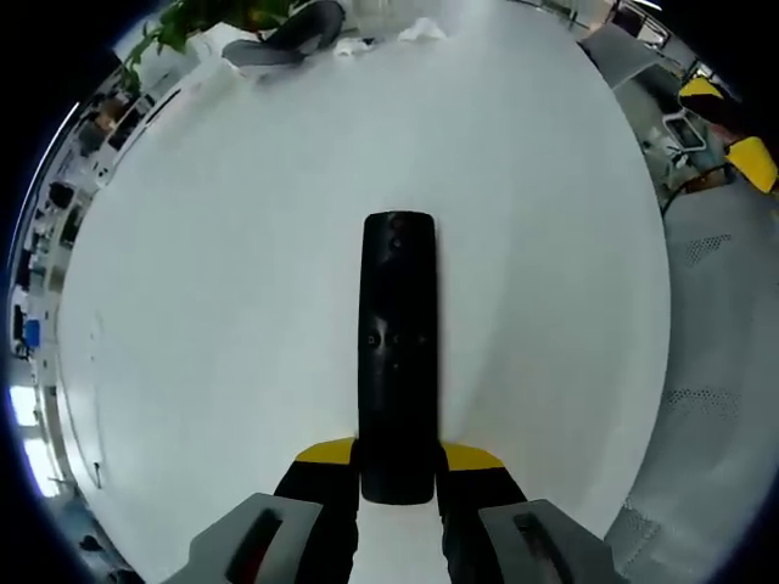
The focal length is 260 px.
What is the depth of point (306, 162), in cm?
15.7
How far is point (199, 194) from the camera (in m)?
0.161
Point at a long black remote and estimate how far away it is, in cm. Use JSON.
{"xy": [398, 279], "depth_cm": 11.2}
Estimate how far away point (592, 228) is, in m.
0.140
